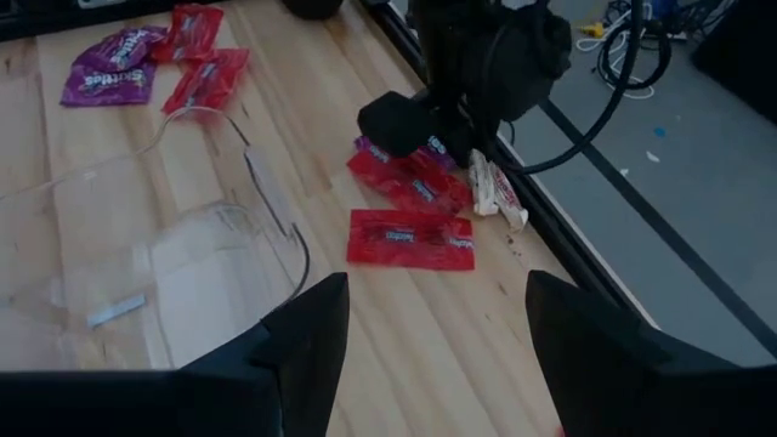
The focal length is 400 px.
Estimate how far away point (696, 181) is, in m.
1.597
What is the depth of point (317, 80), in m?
0.456
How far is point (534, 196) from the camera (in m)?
0.377
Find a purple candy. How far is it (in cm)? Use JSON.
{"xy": [95, 89], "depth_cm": 41.8}
